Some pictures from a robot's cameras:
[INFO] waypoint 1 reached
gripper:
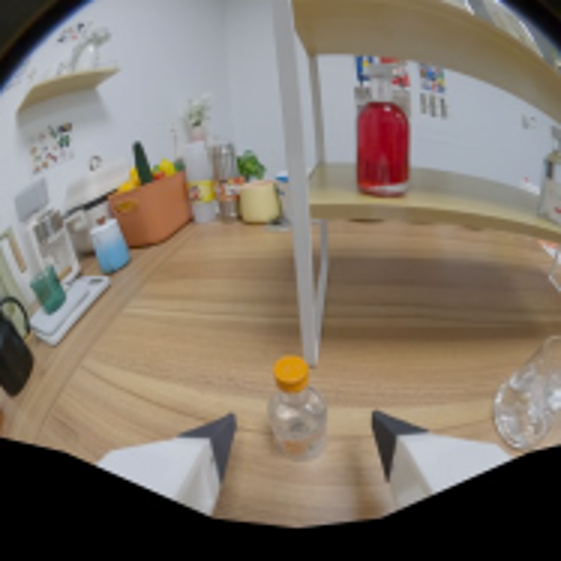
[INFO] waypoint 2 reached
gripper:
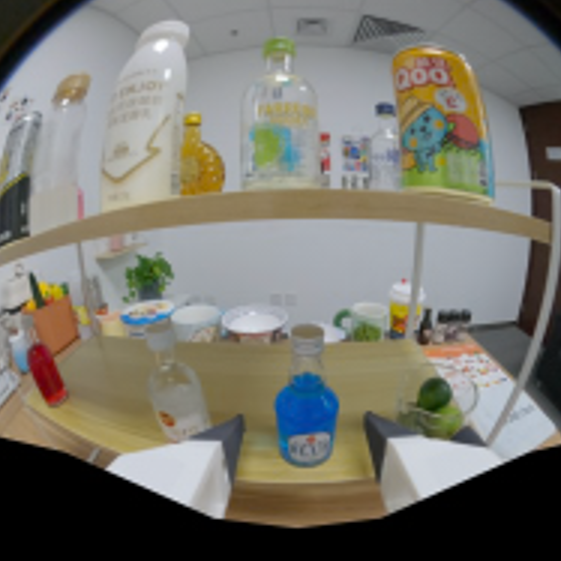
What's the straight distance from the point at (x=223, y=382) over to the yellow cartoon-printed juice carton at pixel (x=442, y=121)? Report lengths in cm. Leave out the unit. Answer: 27.3
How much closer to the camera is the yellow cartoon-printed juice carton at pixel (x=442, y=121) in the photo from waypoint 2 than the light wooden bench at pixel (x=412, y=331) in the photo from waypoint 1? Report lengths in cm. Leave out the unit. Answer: 17.9
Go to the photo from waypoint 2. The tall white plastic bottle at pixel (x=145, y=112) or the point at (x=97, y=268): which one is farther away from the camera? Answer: point at (x=97, y=268)
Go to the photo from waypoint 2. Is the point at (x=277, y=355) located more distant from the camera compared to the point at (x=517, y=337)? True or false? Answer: false
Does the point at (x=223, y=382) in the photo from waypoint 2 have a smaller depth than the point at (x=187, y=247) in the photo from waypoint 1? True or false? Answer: true
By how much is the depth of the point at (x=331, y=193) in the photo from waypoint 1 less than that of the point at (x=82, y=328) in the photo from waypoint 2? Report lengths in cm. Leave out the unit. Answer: 42.8
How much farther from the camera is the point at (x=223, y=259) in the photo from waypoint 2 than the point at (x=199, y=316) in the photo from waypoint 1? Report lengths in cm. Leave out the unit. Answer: 167.5
